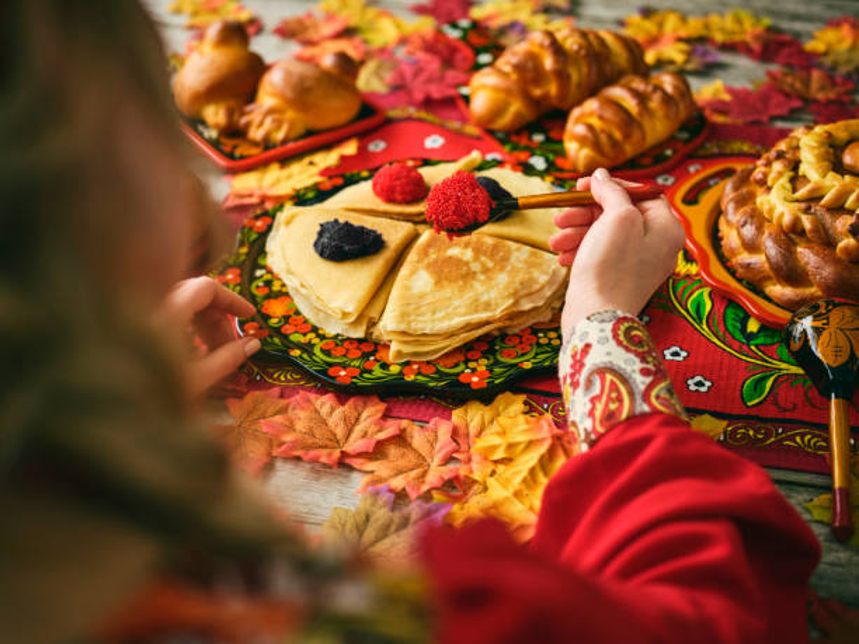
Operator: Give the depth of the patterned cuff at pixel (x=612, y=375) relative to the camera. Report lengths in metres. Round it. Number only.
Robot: 0.68
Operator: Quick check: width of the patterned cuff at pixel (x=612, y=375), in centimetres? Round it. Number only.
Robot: 7
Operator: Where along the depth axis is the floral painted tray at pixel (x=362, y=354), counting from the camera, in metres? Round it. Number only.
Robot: 0.85
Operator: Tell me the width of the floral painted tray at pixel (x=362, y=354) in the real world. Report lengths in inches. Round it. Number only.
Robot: 10
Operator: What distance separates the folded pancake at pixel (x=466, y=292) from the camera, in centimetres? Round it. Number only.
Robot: 85
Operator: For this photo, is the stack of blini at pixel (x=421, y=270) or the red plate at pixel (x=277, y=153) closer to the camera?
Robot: stack of blini
